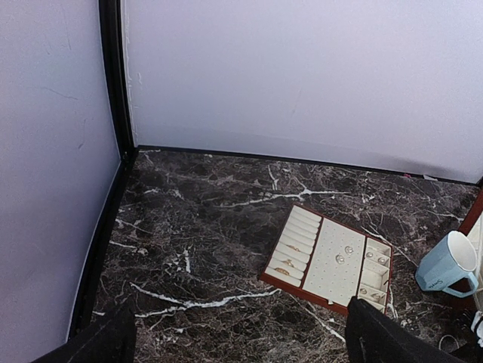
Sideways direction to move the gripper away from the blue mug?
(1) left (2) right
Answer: (1) left
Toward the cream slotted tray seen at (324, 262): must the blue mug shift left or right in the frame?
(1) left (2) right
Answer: (1) left
